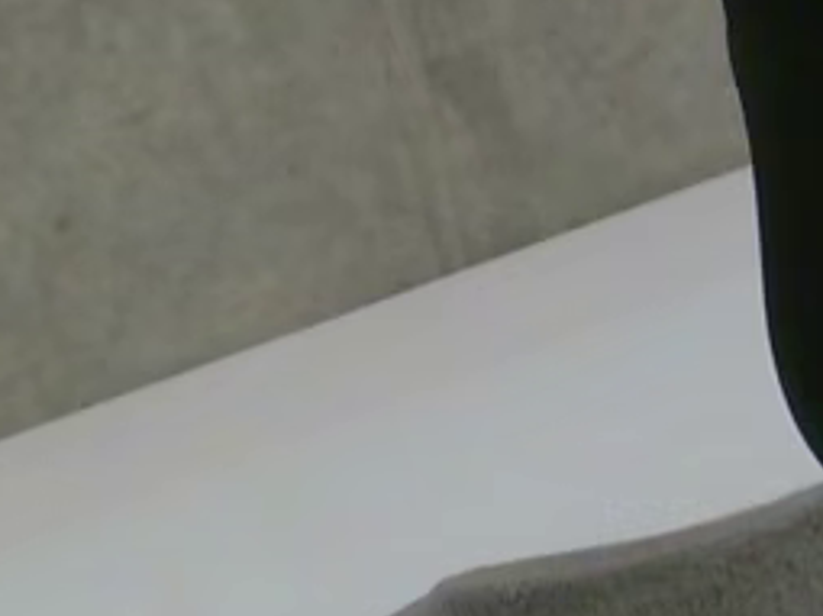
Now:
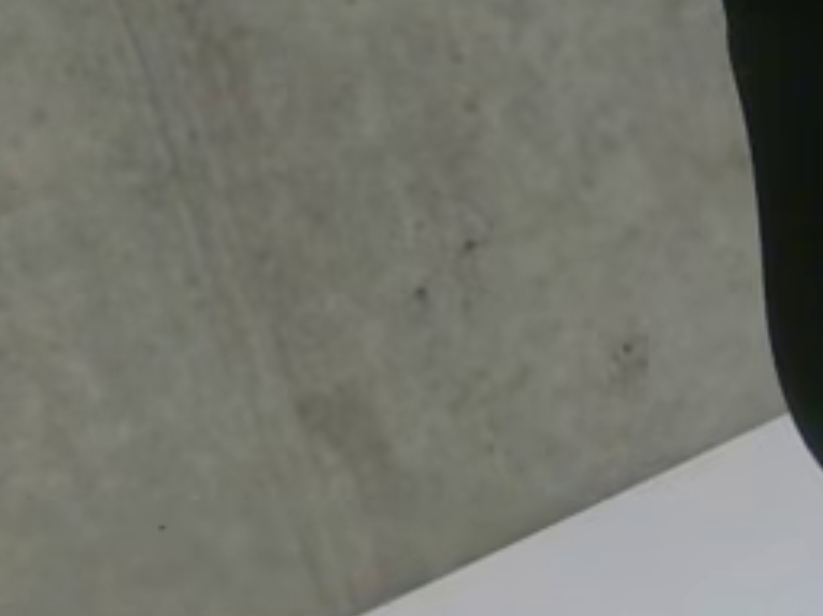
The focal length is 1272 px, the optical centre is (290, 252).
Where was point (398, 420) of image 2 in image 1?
[519, 87]
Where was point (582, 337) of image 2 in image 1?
[701, 20]
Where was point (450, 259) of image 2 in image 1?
out of view
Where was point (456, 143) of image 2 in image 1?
out of view
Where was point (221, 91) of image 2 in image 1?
out of view
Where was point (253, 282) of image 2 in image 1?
out of view
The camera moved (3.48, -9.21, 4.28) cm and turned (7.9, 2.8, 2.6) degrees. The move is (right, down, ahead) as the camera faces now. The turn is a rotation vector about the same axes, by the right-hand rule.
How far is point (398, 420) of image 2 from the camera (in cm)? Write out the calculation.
In image 1: (519, 87)
Lens distortion: small
Without the rotation = (519, 87) rotated by (-7.9, -2.8, -2.6) degrees = (450, 255)
Shift in y = 255 − 420 = -165 px
Pixels from centre = 255 − 252 = 3 px
Depth = (focal length × move down − pixels from centre × move ahead) ÷ shift = (1272 × (-9.21) − 3 × 4.28) ÷ (-165) = (-11715.12 − 12.84) ÷ (-165) = -11727.96 ÷ (-165) = 71.1 cm
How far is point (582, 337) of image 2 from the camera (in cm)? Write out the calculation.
In image 1: (701, 20)
Lens distortion: small
Without the rotation = (701, 20) rotated by (-7.9, -2.8, -2.6) degrees = (621, 183)
Shift in y = 183 − 337 = -154 px
Pixels from centre = 183 − 252 = -69 px
Depth = (focal length × move down − pixels from centre × move ahead) ÷ shift = (1272 × (-9.21) − (-69) × 4.28) ÷ (-154) = (-11715.12 − (-295.32)) ÷ (-154) = -11419.8 ÷ (-154) = 74.2 cm
